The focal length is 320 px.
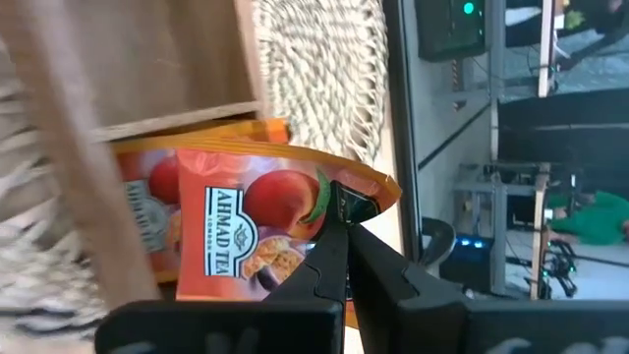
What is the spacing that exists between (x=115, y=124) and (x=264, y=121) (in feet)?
0.226

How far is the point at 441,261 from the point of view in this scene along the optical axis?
437 mm

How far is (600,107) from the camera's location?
2.964m

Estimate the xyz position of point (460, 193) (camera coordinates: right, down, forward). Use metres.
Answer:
(1.437, 0.141, 3.150)

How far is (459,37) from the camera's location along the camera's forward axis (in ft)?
7.026

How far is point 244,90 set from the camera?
140 mm

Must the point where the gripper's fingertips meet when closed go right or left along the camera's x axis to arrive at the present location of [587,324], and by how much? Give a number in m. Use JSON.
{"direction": "right", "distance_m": 0.020}

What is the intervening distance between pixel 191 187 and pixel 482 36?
8.010 feet

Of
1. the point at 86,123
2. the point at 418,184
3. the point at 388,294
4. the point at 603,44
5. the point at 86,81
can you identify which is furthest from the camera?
the point at 603,44

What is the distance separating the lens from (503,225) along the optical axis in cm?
285.6

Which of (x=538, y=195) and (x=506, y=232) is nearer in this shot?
(x=538, y=195)

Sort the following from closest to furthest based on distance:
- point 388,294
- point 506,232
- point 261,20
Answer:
point 388,294 < point 261,20 < point 506,232

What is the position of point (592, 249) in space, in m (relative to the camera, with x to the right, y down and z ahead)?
(2.632, 0.667, 3.003)

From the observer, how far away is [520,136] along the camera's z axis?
3348mm

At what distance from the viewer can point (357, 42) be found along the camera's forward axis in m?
0.299

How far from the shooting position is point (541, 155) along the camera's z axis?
3.238 meters

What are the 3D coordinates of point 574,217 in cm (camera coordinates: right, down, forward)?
(227.7, 34.1, 277.6)

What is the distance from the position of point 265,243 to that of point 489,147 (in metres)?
4.170

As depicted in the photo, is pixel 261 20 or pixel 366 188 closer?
pixel 366 188

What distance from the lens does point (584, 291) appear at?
121.03 inches

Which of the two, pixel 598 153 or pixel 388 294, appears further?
pixel 598 153

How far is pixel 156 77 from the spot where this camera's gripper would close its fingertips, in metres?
0.117

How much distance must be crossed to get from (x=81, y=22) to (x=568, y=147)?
3.952m

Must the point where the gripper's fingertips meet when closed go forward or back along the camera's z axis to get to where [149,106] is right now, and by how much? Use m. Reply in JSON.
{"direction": "forward", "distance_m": 0.041}

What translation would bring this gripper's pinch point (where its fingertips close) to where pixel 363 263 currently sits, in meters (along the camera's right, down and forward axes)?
(0.001, 0.003, -0.029)

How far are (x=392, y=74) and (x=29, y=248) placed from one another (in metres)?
0.339

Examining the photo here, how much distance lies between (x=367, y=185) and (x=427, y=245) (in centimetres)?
39.0
